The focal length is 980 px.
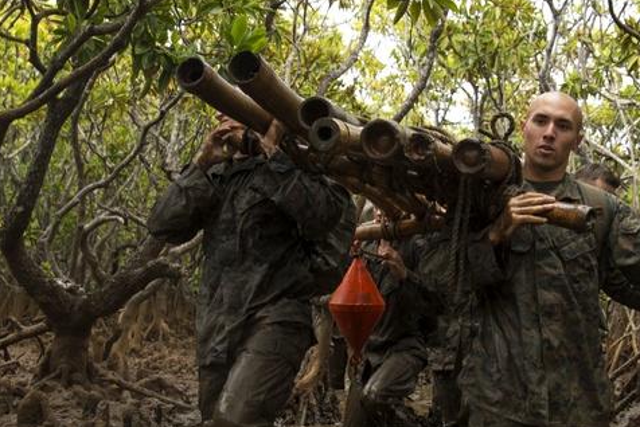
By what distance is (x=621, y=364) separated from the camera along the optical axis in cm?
832

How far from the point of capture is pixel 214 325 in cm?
469

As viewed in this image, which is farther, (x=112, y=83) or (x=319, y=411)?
(x=112, y=83)

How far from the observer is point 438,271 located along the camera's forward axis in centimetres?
408

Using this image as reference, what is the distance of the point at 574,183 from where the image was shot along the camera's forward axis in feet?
13.7

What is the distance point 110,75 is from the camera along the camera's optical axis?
430 inches

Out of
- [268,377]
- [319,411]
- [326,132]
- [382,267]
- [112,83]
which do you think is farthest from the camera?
[112,83]

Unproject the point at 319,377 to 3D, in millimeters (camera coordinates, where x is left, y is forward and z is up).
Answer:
(3, 8080, -1356)

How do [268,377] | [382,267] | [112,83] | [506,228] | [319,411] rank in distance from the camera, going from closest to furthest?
[506,228] < [268,377] < [382,267] < [319,411] < [112,83]

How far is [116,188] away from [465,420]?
7.65 m

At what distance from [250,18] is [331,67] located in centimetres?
642

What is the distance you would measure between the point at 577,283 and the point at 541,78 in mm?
7013

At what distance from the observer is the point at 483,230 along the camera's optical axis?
3.78m

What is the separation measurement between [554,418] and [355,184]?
121cm

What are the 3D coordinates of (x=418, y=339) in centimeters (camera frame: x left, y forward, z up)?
(-65, 643, -83)

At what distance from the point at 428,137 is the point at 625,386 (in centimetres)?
568

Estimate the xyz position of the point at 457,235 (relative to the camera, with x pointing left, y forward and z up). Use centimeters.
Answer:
(-51, 363, -8)

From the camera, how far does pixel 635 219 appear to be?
4.12 metres

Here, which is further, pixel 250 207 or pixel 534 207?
pixel 250 207

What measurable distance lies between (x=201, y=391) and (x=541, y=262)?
180cm

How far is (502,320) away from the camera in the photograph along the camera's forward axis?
401 cm

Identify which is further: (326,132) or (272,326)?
(272,326)

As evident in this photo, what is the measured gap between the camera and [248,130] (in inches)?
175
